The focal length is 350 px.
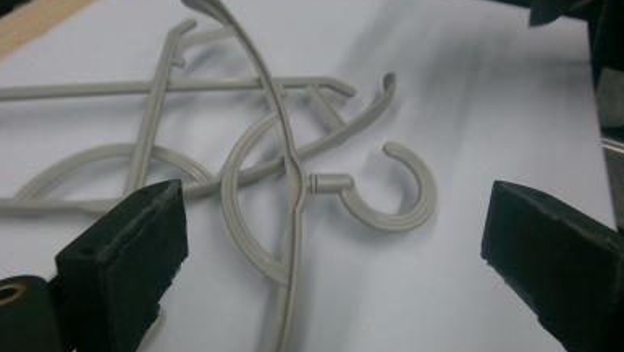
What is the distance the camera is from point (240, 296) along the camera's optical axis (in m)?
0.199

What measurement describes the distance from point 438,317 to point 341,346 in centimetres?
5.9

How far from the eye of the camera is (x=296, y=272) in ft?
0.626

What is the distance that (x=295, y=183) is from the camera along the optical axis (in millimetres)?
223

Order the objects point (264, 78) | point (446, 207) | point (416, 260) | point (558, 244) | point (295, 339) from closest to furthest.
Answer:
point (558, 244) → point (295, 339) → point (416, 260) → point (446, 207) → point (264, 78)

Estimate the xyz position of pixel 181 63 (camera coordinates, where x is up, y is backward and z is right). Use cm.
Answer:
(9.6, -29.7, -11.1)

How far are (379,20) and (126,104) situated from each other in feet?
0.882

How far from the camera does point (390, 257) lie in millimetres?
220

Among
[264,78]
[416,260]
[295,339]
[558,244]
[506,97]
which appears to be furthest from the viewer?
[506,97]

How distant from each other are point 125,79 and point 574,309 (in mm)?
333

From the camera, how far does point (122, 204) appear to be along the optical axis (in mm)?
81

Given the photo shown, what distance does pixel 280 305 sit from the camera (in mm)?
186

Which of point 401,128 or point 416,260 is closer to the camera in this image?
point 416,260

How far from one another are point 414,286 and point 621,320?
0.495ft

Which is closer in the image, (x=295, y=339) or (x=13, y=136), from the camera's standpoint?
(x=295, y=339)

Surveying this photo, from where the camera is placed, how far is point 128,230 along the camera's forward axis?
0.069 metres

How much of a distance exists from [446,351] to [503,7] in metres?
0.397

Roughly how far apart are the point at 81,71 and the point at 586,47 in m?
0.498

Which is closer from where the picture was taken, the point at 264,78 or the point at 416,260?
the point at 416,260

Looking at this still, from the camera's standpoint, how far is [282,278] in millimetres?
191

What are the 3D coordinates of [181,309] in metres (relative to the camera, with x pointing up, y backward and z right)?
(-0.074, -0.193, -0.072)

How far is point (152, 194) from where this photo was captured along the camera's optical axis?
85mm

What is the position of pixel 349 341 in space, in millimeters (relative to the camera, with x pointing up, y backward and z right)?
(-90, -190, 20)
